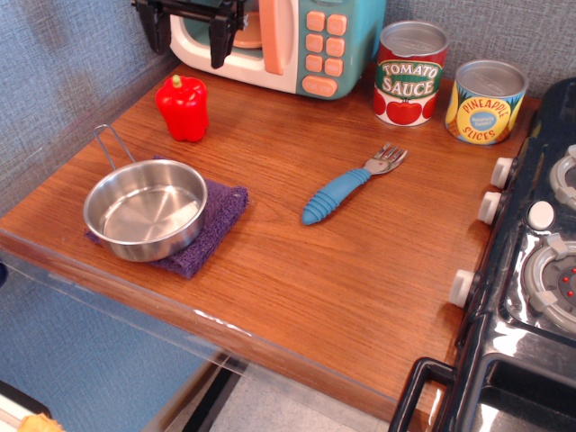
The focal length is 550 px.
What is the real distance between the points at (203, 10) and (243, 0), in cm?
3.9
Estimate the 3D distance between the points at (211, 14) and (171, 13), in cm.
3.7
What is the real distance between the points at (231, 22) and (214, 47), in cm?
2.6
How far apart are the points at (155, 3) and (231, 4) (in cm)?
6.5
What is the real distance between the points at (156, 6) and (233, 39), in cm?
6.9
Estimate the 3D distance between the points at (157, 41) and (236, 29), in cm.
7.5
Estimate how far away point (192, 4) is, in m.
0.458
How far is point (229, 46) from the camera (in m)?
0.486
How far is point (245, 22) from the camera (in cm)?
45.6
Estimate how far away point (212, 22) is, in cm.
44.5
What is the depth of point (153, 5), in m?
0.453
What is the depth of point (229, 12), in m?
0.444
